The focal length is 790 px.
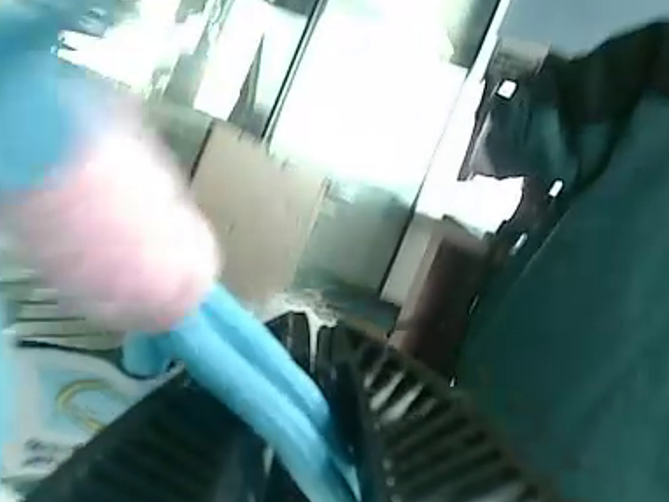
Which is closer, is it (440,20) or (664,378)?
(664,378)

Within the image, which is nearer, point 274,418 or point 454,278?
point 274,418

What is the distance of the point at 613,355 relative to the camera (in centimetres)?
80.3

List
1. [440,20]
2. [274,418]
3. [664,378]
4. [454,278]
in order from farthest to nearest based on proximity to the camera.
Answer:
[440,20], [454,278], [664,378], [274,418]

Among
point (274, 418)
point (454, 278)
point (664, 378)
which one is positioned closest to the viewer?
point (274, 418)

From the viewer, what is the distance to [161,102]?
0.964m

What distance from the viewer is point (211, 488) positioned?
0.315 feet

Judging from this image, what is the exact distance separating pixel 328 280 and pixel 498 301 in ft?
2.313

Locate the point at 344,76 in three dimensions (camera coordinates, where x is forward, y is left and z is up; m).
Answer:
(1.310, -0.016, 0.294)

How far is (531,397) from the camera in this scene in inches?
33.82

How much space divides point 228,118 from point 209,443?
101.2 cm

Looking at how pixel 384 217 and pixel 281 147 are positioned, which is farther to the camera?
pixel 384 217

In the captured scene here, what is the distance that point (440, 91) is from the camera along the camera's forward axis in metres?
1.727

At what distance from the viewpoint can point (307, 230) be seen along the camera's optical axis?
1400 millimetres

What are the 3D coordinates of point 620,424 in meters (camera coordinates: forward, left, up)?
(0.797, -0.288, -0.174)

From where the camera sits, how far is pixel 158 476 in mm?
96

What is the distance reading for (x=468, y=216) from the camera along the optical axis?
6.222 ft

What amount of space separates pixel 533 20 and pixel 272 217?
93.7 cm

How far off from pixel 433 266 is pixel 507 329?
198 millimetres

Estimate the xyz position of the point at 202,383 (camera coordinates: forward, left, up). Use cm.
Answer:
(11.3, 1.9, -1.9)

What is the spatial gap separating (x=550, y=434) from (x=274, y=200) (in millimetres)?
597

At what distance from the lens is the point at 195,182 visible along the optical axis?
105.8 centimetres

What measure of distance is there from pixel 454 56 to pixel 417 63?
0.655 ft
